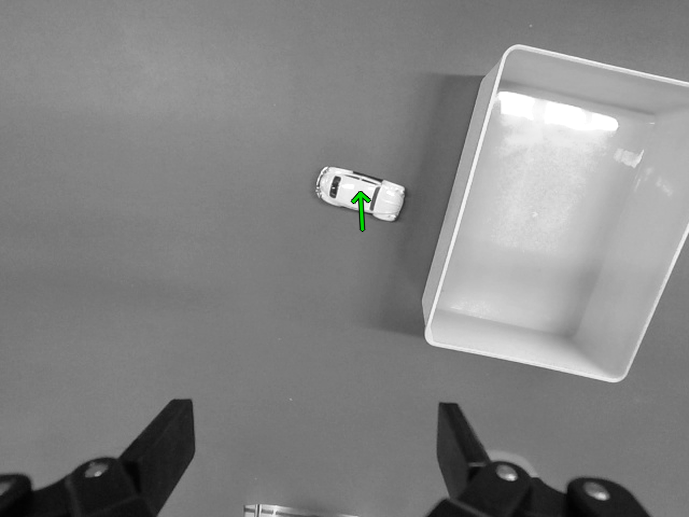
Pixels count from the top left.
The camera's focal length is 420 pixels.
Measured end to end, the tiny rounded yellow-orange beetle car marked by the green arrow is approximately 11 centimetres.
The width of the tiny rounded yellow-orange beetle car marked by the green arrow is 4 centimetres.
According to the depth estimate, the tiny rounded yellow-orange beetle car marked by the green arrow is 50 centimetres from the camera.
